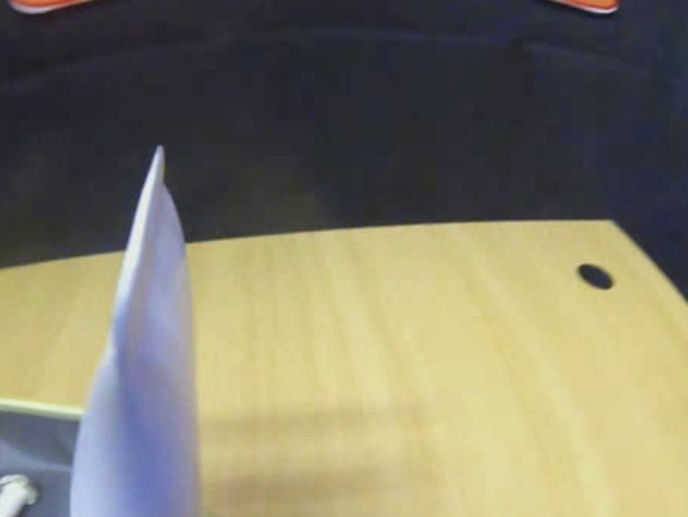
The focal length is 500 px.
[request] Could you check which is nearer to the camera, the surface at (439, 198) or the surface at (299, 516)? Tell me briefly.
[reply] Closer: the surface at (299, 516)
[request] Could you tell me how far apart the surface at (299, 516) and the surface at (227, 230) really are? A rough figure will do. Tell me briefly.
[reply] The distance is about 42 cm.
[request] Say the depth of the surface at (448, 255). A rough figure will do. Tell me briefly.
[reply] I'd estimate 64 cm.
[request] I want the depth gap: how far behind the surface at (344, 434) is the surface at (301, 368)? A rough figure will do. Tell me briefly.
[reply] The gap is 6 cm.
